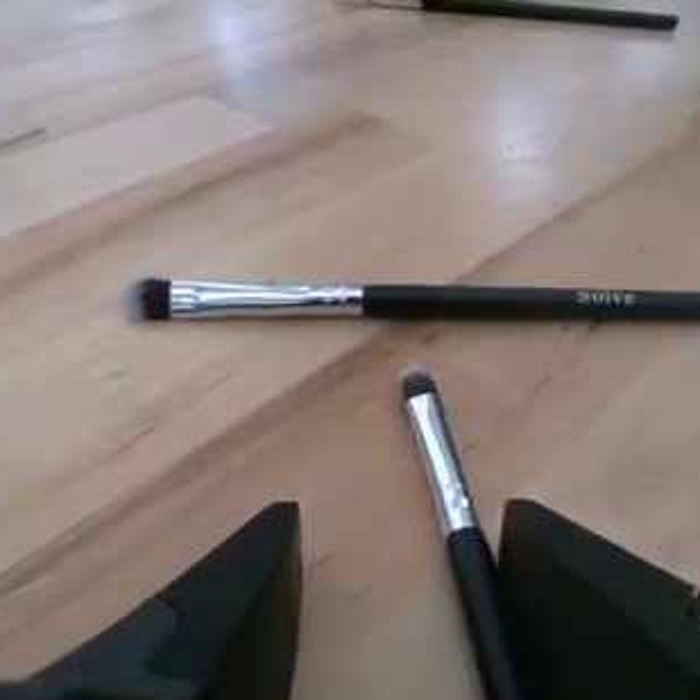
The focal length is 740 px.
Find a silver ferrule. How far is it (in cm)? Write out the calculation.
Position in the image: (202, 297)
Opposite edges: (171, 300), (361, 300)
Span in the image = 361 − 171 = 190 px
Actual span ≈ 3.5 cm
Depth = focal length × actual span ÷ span in the image = 740 × 3.5 ÷ 190 = 13.6 cm
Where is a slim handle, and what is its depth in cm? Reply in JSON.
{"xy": [474, 569], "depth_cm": 9.8}
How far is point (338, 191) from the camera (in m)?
0.177
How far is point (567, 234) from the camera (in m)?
0.156
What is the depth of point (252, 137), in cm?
20.0
